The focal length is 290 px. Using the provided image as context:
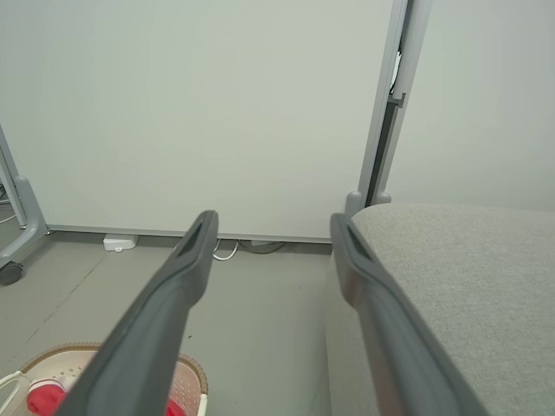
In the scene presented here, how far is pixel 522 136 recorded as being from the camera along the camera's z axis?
2.184ft

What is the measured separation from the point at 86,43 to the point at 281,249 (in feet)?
2.403

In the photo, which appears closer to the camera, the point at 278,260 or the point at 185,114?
the point at 185,114

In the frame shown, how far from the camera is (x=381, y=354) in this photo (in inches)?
2.44

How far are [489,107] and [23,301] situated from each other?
1.228 m

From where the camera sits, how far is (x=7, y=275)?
723 millimetres

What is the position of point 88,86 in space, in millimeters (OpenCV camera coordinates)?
(-447, -286, 649)

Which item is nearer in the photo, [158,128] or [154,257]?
[158,128]

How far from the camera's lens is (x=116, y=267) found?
812 millimetres

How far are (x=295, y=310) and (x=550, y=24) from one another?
839 millimetres

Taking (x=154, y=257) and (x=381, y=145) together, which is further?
(x=154, y=257)

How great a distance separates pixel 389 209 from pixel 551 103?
1.725 feet

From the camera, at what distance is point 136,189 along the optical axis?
2.562ft

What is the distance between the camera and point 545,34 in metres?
0.553

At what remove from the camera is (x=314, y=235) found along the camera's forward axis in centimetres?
84.6

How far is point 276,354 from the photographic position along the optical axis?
0.604m

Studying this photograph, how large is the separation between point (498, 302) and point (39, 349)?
819 mm

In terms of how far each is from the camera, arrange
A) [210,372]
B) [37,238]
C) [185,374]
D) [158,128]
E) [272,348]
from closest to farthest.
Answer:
1. [185,374]
2. [210,372]
3. [272,348]
4. [158,128]
5. [37,238]

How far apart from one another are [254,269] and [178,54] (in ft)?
1.913

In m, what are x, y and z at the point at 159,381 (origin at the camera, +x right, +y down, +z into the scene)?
(-0.027, 0.039, 0.063)

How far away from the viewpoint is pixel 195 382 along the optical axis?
0.400 m

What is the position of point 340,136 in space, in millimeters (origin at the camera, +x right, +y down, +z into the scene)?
(155, -178, 693)

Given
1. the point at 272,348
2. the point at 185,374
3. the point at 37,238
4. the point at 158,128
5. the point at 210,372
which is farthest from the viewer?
the point at 37,238
